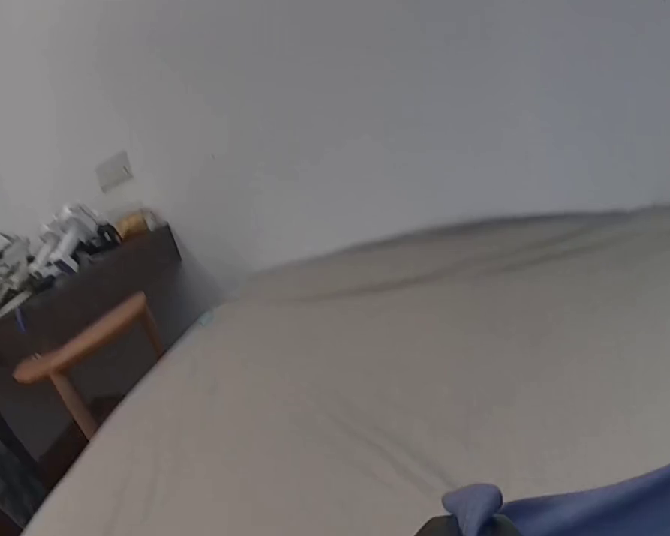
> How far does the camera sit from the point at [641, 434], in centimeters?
I'd estimate 33.5 centimeters.
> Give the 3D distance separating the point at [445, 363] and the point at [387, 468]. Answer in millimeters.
About 208 millimeters, straight-line.
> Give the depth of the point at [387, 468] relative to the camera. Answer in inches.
Looks like 17.0 inches.
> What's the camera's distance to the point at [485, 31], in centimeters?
I'd say 99.3 centimeters.
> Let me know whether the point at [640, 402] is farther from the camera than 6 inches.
Yep
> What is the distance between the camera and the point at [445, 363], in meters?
Approximately 0.591 meters.
